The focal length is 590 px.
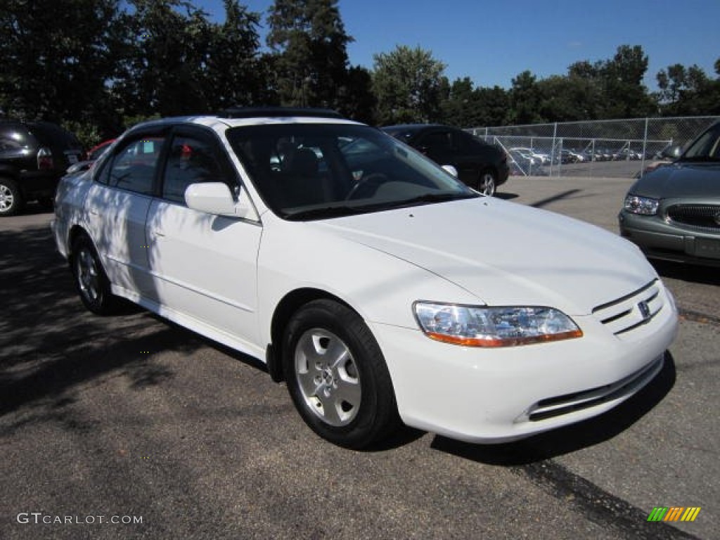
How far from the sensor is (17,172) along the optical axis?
10.8m

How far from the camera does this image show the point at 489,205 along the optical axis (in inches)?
143

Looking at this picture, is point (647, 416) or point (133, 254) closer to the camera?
point (647, 416)

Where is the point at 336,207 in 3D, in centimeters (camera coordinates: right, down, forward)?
(-13, -34, 324)

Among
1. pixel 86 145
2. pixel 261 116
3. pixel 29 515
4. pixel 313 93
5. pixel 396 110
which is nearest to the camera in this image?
pixel 29 515

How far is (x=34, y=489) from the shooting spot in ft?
8.45

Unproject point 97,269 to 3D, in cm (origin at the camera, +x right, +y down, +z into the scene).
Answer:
(-210, 0, 468)

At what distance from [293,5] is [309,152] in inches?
2354

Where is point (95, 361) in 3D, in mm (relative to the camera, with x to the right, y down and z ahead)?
(-1791, 618, 3973)

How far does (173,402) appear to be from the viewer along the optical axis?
11.0 ft

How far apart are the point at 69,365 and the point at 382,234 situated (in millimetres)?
2458

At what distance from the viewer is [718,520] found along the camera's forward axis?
7.30 ft

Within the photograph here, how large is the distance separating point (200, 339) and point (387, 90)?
75.3m

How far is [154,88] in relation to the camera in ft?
108

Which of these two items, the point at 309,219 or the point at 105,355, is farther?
the point at 105,355

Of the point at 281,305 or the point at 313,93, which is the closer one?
the point at 281,305

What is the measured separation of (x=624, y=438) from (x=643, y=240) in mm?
3100

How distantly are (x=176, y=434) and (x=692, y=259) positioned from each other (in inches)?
176

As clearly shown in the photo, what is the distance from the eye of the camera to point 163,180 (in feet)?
12.9

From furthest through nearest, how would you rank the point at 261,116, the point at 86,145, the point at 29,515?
the point at 86,145, the point at 261,116, the point at 29,515

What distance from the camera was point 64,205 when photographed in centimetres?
514

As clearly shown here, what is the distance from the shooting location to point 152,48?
3406cm

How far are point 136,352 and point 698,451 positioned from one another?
3.43 metres
